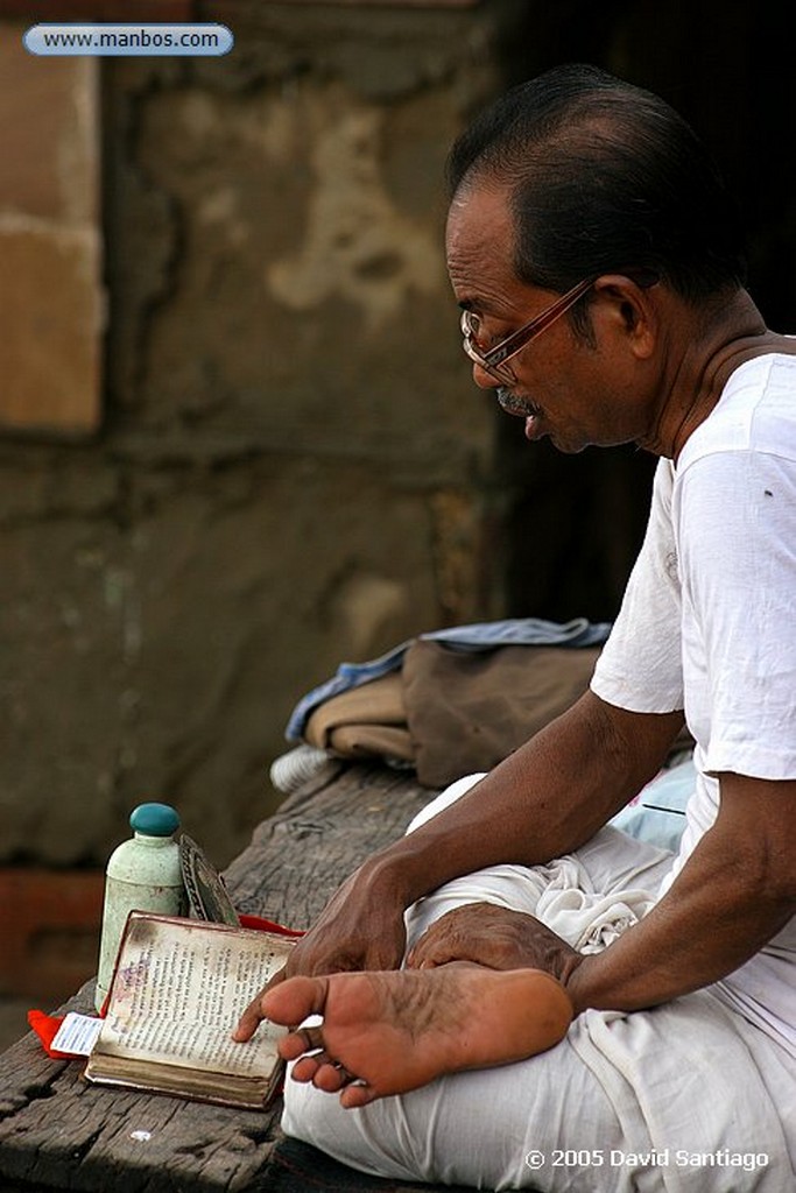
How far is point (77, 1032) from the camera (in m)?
4.86
